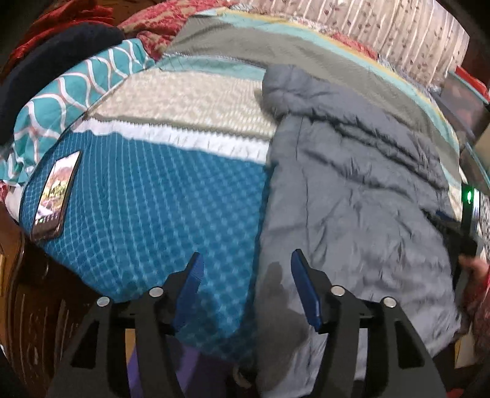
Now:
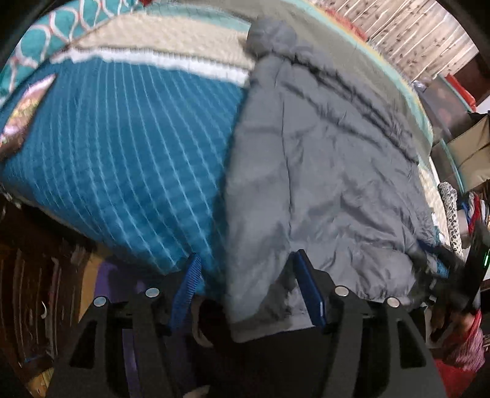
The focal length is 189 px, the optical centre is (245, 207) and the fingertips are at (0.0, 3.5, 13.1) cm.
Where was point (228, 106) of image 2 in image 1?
[252, 195]
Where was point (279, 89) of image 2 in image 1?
[301, 160]
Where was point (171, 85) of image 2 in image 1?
[193, 171]
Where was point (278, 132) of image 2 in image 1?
[303, 226]
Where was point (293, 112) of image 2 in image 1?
[317, 191]
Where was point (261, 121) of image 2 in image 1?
[286, 219]
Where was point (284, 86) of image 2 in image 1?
[305, 154]
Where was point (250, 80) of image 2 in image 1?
[271, 153]
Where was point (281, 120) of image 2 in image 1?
[306, 209]
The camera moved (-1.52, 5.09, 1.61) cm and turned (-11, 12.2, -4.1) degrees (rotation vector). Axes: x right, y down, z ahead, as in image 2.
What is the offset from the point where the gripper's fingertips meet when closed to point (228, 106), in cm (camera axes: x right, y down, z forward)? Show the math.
Same point in image 1: (252, 195)
Lens distortion: too large to triangulate
Depth ≈ 17.5 cm
Right of the camera ≈ -1.8 cm
Down from the camera ≈ -10.5 cm
From the fingertips = (right, down, depth) - fingertips = (-1.8, -10.5, 17.5) - (0.0, 3.5, 13.1) = (-1.8, -14.0, 4.4) cm
Between the fingers? no
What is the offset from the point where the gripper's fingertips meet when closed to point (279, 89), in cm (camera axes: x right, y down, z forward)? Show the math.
Same point in image 1: (301, 160)
Lens distortion: too large to triangulate
Depth ≈ 19.3 cm
Right of the camera ≈ 4.1 cm
Down from the camera ≈ -14.3 cm
From the fingertips = (right, down, depth) - fingertips = (4.1, -14.3, 19.3) - (0.0, 3.5, 13.1) = (4.1, -17.8, 6.2) cm
Between the fingers? no
